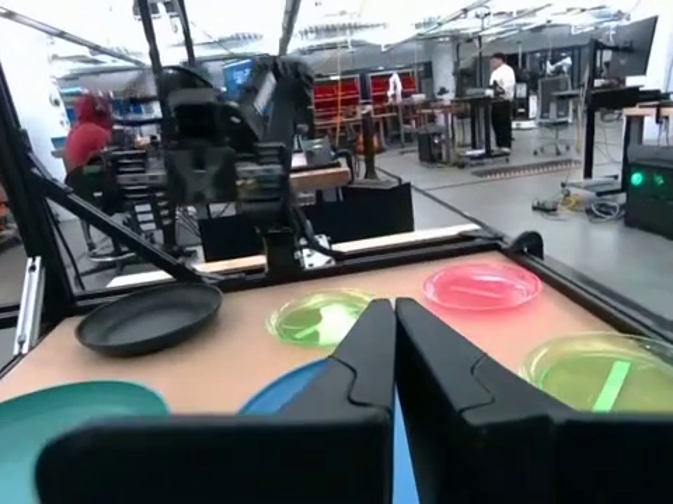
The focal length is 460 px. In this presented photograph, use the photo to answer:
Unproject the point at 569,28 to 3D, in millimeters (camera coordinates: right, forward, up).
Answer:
(2546, 4865, 2440)

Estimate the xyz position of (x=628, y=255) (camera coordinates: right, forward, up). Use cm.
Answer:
(178.0, 271.8, -2.1)

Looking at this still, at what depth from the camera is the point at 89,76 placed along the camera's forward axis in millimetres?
4482

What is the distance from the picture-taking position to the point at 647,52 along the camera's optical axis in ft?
10.650

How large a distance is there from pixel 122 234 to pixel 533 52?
215.19 inches

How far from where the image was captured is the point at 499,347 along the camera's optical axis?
48.7 centimetres

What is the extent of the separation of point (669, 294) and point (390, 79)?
12.366 feet

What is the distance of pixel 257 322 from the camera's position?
62.5 centimetres

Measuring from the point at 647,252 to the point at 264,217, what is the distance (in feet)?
9.346

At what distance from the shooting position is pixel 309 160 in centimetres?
218.4

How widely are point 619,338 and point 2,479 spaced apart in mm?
587

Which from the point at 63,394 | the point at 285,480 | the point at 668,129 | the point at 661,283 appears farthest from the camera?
the point at 668,129

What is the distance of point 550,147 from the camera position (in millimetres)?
5170

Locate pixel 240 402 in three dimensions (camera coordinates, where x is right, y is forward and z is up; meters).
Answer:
(-0.095, 0.453, -0.149)

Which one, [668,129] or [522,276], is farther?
[668,129]

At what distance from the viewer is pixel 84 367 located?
55.8cm

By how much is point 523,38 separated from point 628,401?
5.552 meters

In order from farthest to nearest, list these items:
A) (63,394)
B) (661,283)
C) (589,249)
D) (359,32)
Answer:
1. (359,32)
2. (589,249)
3. (661,283)
4. (63,394)

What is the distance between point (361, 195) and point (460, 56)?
3.471 m

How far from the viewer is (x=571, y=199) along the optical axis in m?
3.609

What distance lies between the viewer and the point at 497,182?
15.440ft

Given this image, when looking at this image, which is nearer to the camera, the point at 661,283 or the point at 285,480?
the point at 285,480

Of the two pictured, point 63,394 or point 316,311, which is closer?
point 63,394
